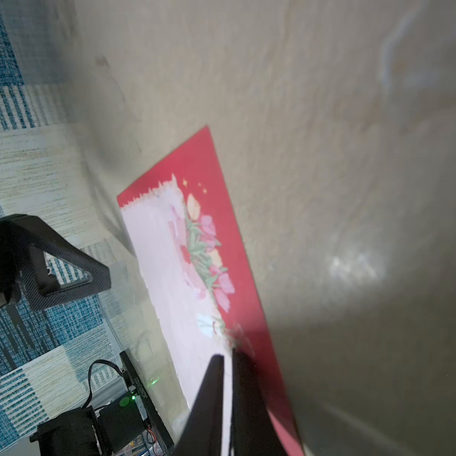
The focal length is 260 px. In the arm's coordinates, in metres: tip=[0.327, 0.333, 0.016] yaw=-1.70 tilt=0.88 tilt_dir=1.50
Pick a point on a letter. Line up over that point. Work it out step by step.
Letter: pixel (172, 276)
Where the gripper would land: (242, 358)
Error right in the picture ≈ -0.053 m
Error up in the picture ≈ 0.004 m
Picture right, in the arm's axes = (cos(yaw), sin(yaw)) = (cos(-1.70), sin(-1.70)) = (-0.129, -0.992)
Picture up, in the arm's axes = (-sin(yaw), cos(yaw)) = (0.992, -0.129)
Move = error right × picture right + error up × picture up = -0.053 × (-0.129, -0.992) + 0.004 × (0.992, -0.129) = (0.011, 0.052) m
Target = tip + move = (0.327, 0.333) + (0.011, 0.052) = (0.338, 0.385) m
Distance to move = √(0.011² + 0.052²) = 0.053 m
Already lined up (within 0.02 m)? 0.053 ≥ 0.02, so no
